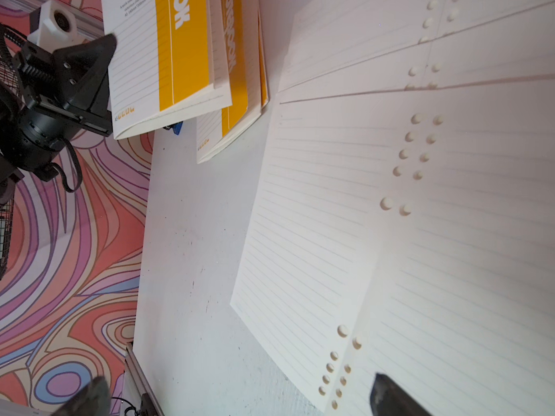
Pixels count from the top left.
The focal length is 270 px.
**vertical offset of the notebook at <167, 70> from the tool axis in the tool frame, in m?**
0.105 m up

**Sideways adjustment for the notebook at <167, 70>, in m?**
0.070 m to the left

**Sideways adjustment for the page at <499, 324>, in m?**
0.121 m to the right

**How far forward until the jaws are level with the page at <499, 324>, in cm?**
3.6 cm

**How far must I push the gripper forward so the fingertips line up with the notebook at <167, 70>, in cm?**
21.8 cm

